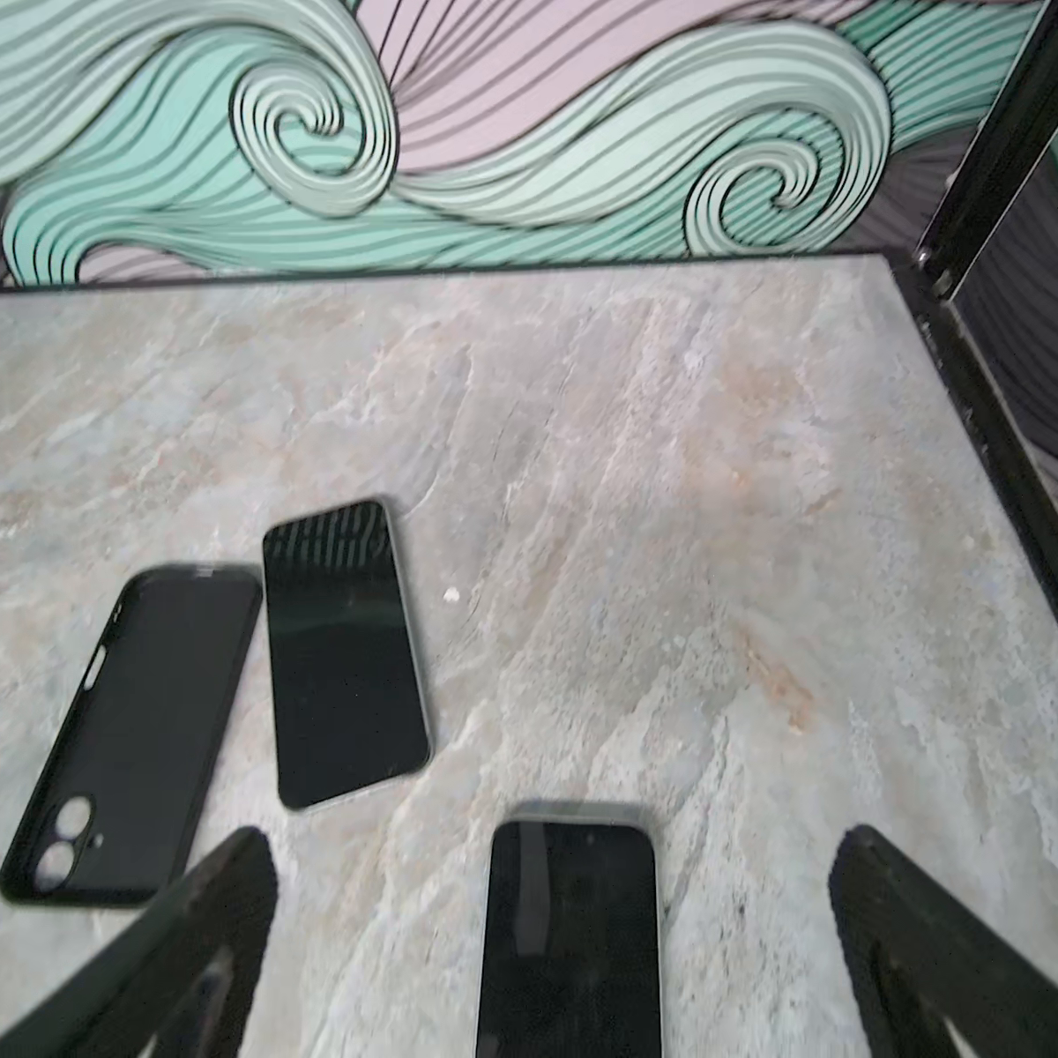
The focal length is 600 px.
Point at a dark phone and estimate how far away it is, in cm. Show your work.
Location: (568, 997)
Edges: (484, 939), (656, 937)
Size in the image = sqrt((656 - 484)^2 + (939 - 937)^2) = 172 px
Actual size: about 6.9 cm
Distance from the camera = focal length * actual size / size in the image = 600 * 6.9 / 172 = 24.1 cm
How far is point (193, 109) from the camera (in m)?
0.406
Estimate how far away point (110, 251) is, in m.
0.480
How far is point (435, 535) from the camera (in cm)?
34.4
